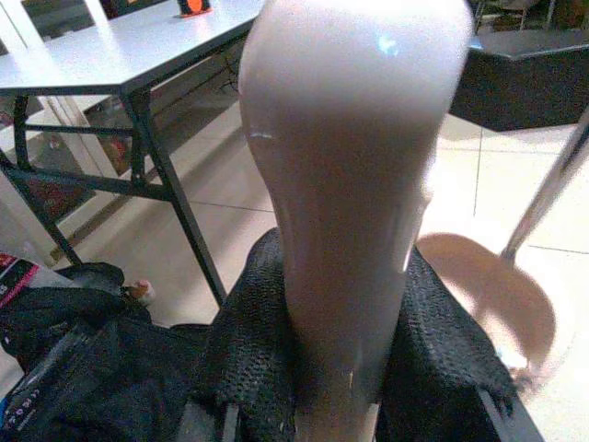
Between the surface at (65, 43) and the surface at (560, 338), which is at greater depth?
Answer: surface at (65, 43)
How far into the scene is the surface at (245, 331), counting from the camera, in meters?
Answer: 0.059
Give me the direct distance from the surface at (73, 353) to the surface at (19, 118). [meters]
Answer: 0.563
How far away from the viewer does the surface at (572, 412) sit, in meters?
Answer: 0.693
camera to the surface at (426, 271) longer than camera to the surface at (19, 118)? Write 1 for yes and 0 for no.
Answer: 0
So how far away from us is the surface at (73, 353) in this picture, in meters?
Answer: 0.750
